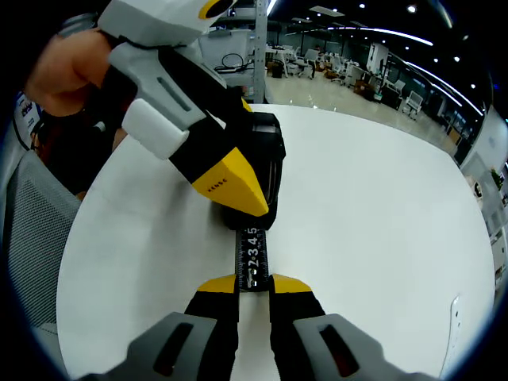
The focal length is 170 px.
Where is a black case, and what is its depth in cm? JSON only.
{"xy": [270, 152], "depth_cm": 11.0}
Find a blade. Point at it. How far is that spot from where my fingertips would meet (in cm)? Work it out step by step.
Where the fingertips would meet: pixel (262, 272), depth ~ 12.5 cm
Blade: pixel (252, 252), depth ~ 12.6 cm
Forward = object depth - fingertip depth = 12.6 - 12.5 = 0.1 cm
Right of the fingertips ~ -0.8 cm
Down from the fingertips ~ -1.8 cm
Total distance = sqrt(forward**2 + right**2 + down**2) = sqrt(0.1**2 + (-0.8)**2 + (-1.8)**2) = 2.0 cm
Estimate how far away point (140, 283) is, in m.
0.113
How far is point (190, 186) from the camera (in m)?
0.185
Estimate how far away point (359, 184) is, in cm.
19.5
